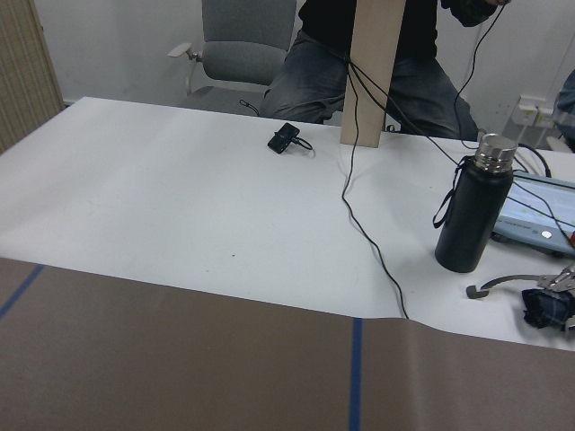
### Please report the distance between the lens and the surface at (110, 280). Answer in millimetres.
518

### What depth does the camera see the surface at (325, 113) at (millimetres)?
1257

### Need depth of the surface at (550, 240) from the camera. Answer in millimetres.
712

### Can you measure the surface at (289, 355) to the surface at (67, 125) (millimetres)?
903

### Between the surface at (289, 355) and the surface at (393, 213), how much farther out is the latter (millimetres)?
368

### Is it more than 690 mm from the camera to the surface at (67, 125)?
yep

